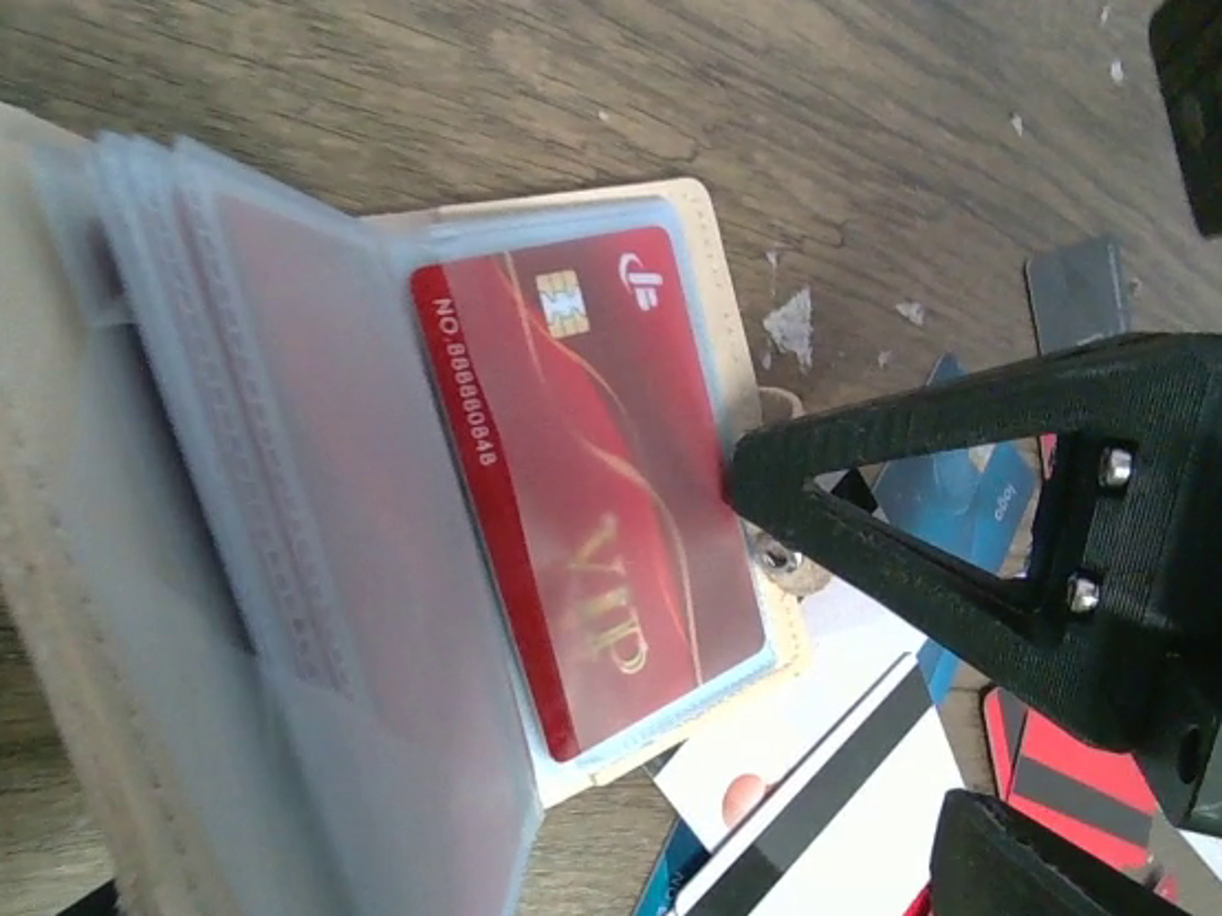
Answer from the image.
how long the red credit card near (562, 346) is? Report lengths in meters. Format: JSON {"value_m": 0.085}
depth of the red credit card near (562, 346)
Report lengths in meters. Format: JSON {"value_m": 0.147}
